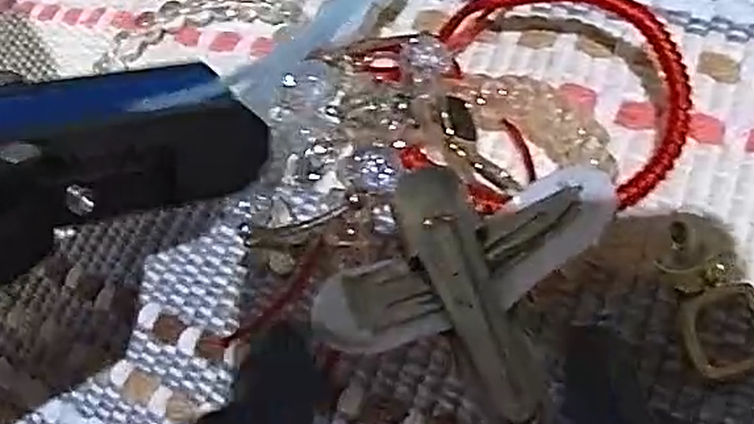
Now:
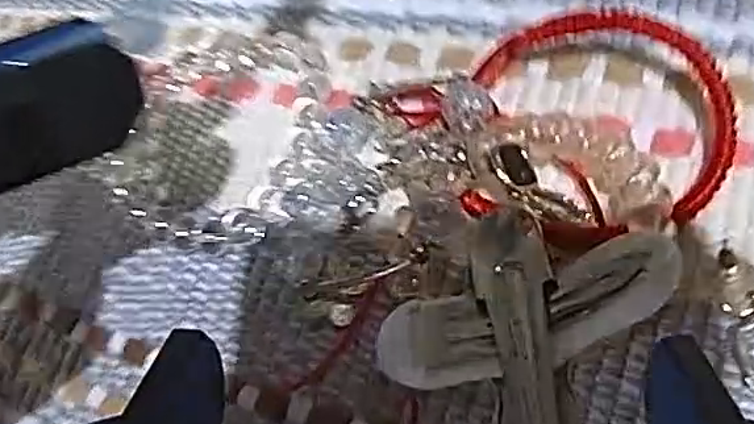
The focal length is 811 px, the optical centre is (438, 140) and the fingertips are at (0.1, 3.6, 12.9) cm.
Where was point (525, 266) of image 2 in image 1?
[457, 222]
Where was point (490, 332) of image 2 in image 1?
[429, 290]
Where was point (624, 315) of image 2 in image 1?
[529, 274]
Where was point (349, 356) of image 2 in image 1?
[291, 306]
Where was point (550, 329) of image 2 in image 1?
[491, 292]
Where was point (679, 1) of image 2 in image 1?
out of view
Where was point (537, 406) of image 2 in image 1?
[480, 371]
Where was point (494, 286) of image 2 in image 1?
[425, 240]
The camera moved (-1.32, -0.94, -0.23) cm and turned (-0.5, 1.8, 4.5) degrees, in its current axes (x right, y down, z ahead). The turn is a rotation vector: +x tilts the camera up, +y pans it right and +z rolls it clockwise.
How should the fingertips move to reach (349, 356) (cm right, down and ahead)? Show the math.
Match in image 1: (291, 306)
Lens distortion: small
With the camera's turn undone = (291, 306) rotated by (0.5, -1.8, -4.5) degrees = (278, 312)
Disparity in x = 278 - 349 = -71 px
Pixels from centre = 278 - 438 = -160 px
Depth = (focal length · move right - pixels from centre · move ahead) / disparity = (811 · (-1.32) - (-160) · (-0.23)) / (-71) = (-1070.52 - 36.8) / (-71) = -1107.32 / (-71) = 15.6 cm
Right of the camera ≈ -1.8 cm
Down from the camera ≈ 4.3 cm
From the fingertips = (right, down, depth) - fingertips = (-1.8, 4.3, 15.6) - (0.1, 3.6, 12.9) = (-1.9, 0.7, 2.7) cm
Between the fingers? no
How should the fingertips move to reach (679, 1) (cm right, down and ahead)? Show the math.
Match in image 1: out of view, so can't triangulate
Depth by eye ≈ 17.0 cm
Right of the camera ≈ 5.3 cm
Down from the camera ≈ -3.0 cm
From the fingertips = (right, down, depth) - fingertips = (5.3, -3.0, 17.0) - (0.1, 3.6, 12.9) = (5.2, -6.6, 4.1) cm
Between the fingers? no
